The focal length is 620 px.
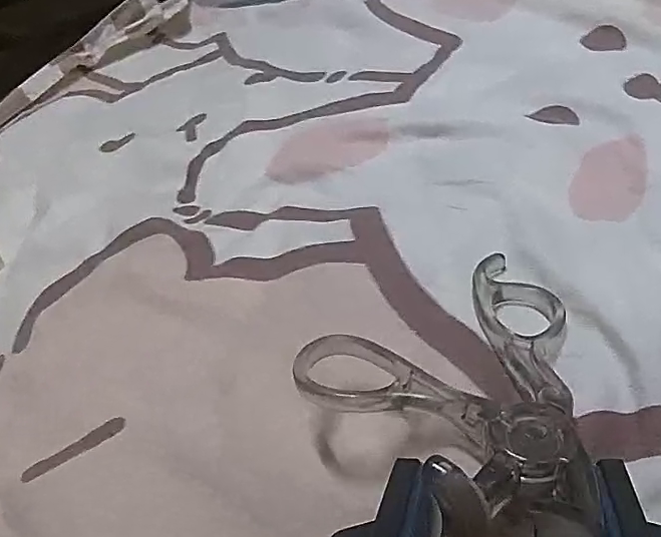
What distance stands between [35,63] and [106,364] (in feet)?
1.96

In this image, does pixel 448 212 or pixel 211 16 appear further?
pixel 211 16

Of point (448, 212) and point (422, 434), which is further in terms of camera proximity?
point (448, 212)

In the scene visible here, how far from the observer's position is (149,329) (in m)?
0.20

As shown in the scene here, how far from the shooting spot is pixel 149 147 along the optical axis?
0.35 meters

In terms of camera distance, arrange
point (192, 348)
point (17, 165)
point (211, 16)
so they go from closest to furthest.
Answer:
point (192, 348) → point (17, 165) → point (211, 16)

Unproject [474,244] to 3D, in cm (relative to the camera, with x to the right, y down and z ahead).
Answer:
(4.4, -0.7, 18.5)

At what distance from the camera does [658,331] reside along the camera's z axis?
0.442 feet

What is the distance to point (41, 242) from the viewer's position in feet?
0.98

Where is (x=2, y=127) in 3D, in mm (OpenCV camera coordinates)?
(-281, -118, 457)

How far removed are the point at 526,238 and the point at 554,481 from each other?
91 mm

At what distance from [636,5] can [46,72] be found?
46.6 centimetres

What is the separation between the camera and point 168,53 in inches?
20.08

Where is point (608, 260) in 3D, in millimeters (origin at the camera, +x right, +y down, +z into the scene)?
(77, -3, 161)

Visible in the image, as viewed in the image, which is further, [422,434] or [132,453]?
[132,453]

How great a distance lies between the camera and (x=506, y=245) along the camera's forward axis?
0.589ft

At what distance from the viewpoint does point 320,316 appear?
0.18m

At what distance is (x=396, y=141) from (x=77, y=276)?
0.490ft

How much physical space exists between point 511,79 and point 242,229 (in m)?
0.14

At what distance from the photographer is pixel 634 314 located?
5.57 inches

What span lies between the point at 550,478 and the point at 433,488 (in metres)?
0.02

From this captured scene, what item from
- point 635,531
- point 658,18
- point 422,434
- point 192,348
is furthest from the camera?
point 658,18

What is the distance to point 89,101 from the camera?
47.3 cm
